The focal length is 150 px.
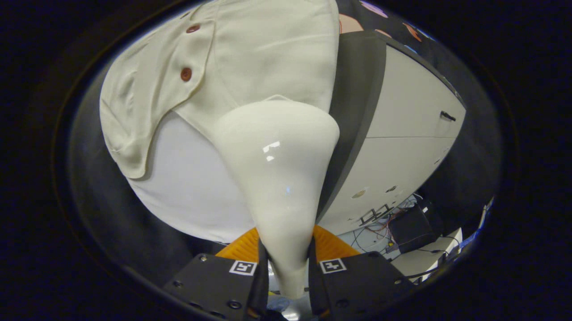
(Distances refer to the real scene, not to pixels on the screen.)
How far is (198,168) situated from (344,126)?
0.187m

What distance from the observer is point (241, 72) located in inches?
3.68

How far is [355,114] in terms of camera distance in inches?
5.51

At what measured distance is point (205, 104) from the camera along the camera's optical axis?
10.5 cm

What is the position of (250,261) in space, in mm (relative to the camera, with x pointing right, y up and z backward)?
(-26, -71, -73)

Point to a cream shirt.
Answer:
[250,58]

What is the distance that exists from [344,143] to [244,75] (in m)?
0.143

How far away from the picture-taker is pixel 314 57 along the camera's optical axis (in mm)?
91

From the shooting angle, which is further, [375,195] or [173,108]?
[375,195]

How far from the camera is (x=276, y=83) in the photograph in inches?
4.15

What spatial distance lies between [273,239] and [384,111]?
0.579 feet

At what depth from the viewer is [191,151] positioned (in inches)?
5.42

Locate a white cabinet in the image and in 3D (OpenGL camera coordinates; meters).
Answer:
(411, 133), at (0.187, 0.057, -0.162)

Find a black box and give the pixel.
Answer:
(409, 227)

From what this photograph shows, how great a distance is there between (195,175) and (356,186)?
0.257 m

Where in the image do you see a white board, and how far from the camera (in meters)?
(187, 187), 0.173 meters

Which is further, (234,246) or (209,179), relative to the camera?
(209,179)

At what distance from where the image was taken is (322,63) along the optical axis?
96mm

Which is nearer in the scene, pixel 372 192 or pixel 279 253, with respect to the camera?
pixel 279 253

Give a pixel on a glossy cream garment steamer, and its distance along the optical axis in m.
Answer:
[279, 169], 0.101 m

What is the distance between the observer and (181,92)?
3.48 inches

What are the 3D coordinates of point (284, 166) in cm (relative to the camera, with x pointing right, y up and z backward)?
(-0.4, 0.0, -10.1)
